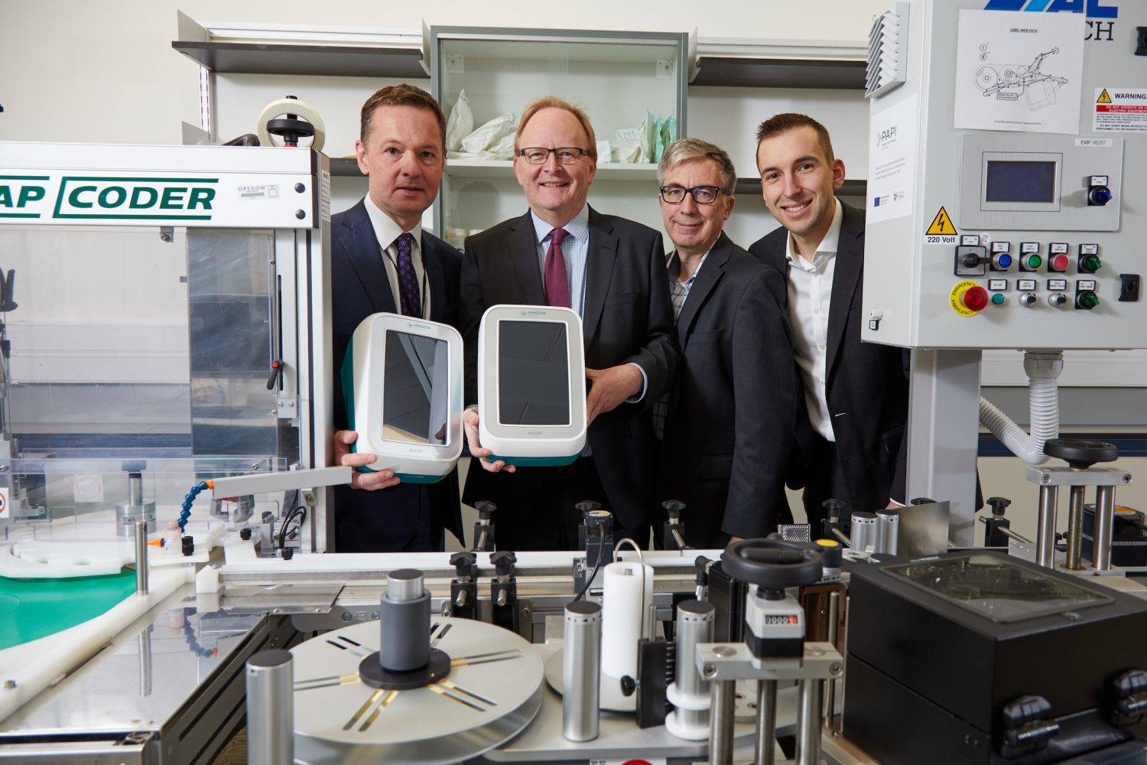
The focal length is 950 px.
Q: Check whether the width of the silver metal cylinder @ 582,671 is under 0.026 metres. Reply YES or NO.
A: NO.
Q: How do the silver metal cylinder @ 582,671 and the black handwheel @ 771,563 compare in size? Which is bigger?
A: The silver metal cylinder.
Q: Not the length, the width: how wide is the white teal medical device @ 405,395 in m?
A: Roughly 0.21 metres.
